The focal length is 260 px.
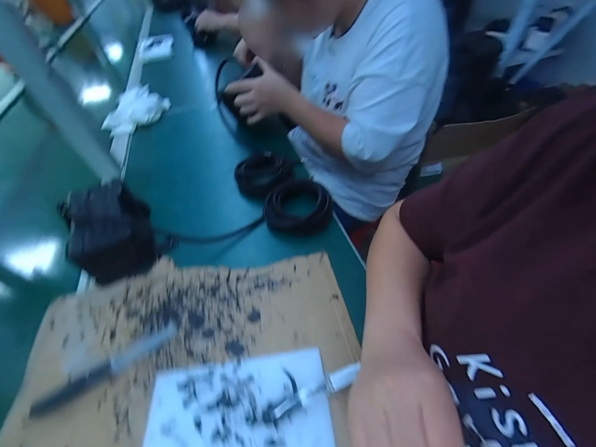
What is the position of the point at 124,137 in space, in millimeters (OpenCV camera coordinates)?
(-474, -234, 711)

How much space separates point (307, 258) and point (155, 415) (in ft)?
0.887

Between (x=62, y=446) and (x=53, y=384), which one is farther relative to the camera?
(x=53, y=384)

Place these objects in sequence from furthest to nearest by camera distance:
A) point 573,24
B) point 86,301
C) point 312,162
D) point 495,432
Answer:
point 573,24 > point 312,162 > point 86,301 > point 495,432

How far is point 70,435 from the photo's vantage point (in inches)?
11.34

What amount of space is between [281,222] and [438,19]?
0.490 m

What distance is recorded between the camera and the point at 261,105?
554 millimetres

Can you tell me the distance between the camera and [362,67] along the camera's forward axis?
50.0 centimetres

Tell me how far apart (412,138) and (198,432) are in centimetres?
66.5

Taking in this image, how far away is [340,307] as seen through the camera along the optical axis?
37.0 centimetres

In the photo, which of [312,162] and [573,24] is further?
[573,24]

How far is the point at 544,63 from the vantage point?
1.186 metres

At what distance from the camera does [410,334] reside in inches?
9.71

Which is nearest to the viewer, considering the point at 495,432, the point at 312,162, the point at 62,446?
the point at 495,432

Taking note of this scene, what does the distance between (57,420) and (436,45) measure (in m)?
0.795

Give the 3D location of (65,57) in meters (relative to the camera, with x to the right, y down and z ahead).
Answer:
(-1.375, -0.979, 1.542)

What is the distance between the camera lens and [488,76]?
110.4 cm

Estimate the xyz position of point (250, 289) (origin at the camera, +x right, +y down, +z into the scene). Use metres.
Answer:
(-0.072, 0.100, 0.395)

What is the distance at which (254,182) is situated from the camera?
503 millimetres

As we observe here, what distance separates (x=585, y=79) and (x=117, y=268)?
1920 millimetres

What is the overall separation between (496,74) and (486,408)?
1422mm

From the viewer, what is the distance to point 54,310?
38.8cm

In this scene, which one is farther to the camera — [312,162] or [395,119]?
[312,162]
